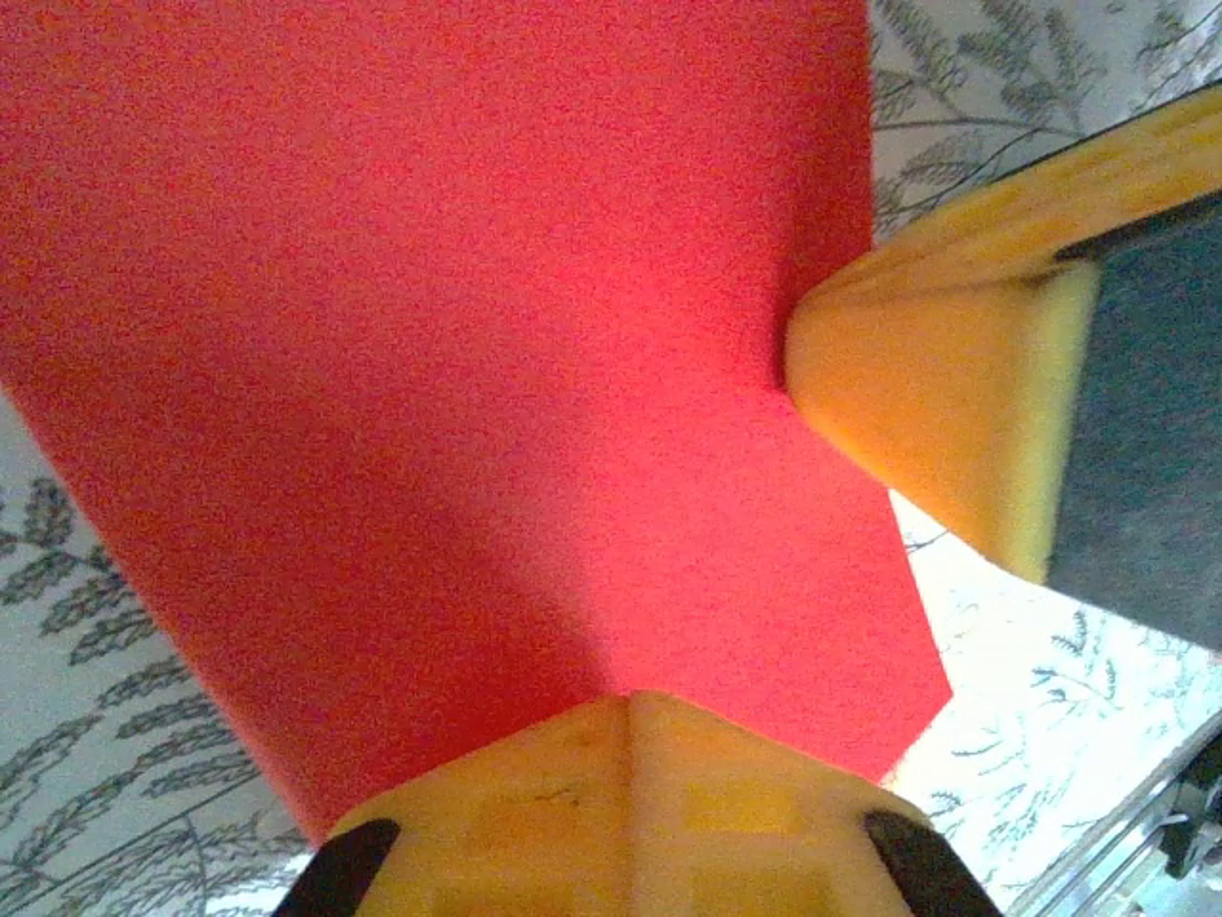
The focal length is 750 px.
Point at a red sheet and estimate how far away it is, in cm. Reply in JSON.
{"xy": [396, 300], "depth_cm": 7.1}
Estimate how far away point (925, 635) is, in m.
0.146
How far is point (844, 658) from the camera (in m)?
0.130
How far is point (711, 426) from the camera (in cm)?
9.8
